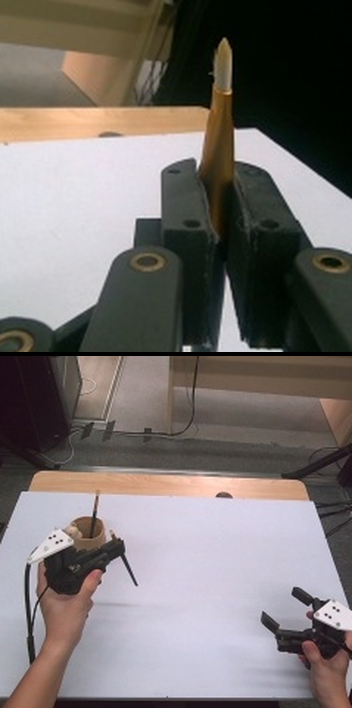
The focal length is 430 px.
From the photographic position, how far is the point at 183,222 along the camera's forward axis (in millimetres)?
83

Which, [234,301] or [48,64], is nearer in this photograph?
[234,301]

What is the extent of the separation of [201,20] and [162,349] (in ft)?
5.087

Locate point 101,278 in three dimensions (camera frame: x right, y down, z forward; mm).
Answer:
(-52, 72, 295)

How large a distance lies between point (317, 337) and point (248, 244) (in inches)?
0.85

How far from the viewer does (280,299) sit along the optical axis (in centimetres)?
8.2

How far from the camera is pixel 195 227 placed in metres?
0.084

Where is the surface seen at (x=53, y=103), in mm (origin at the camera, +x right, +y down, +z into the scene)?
(-578, -344, 2030)

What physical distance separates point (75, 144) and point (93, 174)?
1.99 inches

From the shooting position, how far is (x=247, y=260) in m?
0.082

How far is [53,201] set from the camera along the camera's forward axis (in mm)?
347

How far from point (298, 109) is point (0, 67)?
1.532 meters

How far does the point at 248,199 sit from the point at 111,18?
1.819m

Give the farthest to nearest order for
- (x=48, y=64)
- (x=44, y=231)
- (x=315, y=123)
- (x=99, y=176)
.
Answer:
(x=48, y=64) > (x=315, y=123) > (x=99, y=176) > (x=44, y=231)

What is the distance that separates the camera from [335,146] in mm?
1235

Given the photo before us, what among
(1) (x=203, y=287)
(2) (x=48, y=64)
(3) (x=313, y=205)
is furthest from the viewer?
(2) (x=48, y=64)

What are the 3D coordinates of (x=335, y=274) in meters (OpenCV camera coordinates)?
(0.026, 0.016, 0.070)

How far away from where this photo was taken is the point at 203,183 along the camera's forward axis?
4.04 inches

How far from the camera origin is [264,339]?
0.278 ft

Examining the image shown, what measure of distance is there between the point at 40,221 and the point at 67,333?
26.8cm

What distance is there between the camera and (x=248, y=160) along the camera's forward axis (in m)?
0.555

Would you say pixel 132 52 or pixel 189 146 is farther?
pixel 132 52

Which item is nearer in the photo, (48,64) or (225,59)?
(225,59)
